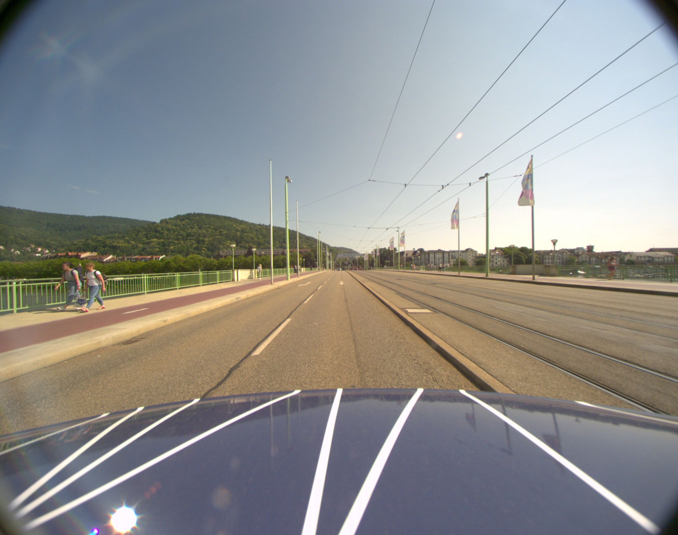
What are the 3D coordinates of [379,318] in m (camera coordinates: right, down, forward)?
(1.21, 1.49, 7.41)

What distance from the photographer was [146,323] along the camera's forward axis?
6677 millimetres

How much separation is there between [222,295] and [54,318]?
620 cm

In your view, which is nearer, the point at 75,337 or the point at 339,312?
the point at 75,337

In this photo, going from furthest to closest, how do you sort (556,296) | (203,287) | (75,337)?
(203,287)
(556,296)
(75,337)

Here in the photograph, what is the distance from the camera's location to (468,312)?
24.8 ft

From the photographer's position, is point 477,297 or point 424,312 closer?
point 424,312

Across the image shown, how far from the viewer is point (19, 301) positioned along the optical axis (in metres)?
7.51

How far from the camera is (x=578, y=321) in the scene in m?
6.26

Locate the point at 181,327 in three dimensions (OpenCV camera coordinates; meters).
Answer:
(-4.68, 1.68, 7.01)

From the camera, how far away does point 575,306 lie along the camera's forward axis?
8234mm

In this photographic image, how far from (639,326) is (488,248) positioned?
21.1m

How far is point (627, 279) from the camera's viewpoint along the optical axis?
1665cm

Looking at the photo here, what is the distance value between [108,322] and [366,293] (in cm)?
1047

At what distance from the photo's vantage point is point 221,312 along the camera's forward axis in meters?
9.12

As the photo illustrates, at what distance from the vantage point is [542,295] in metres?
12.0

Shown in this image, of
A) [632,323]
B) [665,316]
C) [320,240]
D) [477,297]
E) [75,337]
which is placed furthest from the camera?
[320,240]

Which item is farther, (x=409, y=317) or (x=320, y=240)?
(x=320, y=240)

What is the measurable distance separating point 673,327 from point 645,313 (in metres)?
2.64

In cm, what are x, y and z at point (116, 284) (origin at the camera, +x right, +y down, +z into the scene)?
(-1009, 64, 1075)

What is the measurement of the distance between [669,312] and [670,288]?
26.9ft

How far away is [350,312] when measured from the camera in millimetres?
8286

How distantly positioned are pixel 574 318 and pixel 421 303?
14.3ft
